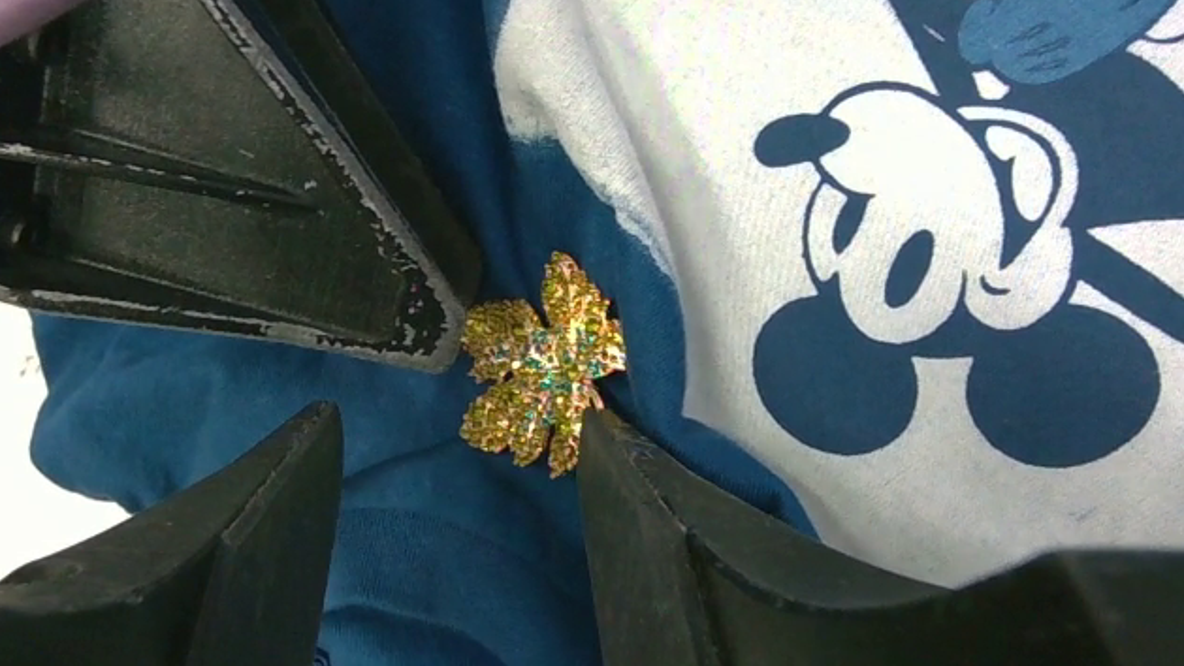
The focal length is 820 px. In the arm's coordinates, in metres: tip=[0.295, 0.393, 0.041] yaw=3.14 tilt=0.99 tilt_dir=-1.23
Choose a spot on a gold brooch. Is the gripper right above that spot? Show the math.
Gold brooch: pixel (546, 362)
Spot straight below the gripper: (509, 413)
Gap right in the picture ≈ 0.008 m
Gap up in the picture ≈ 0.011 m
Picture right, in the arm's axes = (cos(yaw), sin(yaw)) = (cos(3.14), sin(3.14)) = (-1.000, 0.002)
Picture up, in the arm's axes = (-sin(yaw), cos(yaw)) = (-0.002, -1.000)
Move = gap right × picture right + gap up × picture up = 0.008 × (-1.000, 0.002) + 0.011 × (-0.002, -1.000) = (-0.008, -0.011) m
Goal = tip + move = (0.295, 0.393) + (-0.008, -0.011) = (0.287, 0.382) m
Length of the move = √((-0.008)² + (-0.011)²) = 0.014 m
Lined up (within 0.02 m)? 0.014 < 0.02, so yes
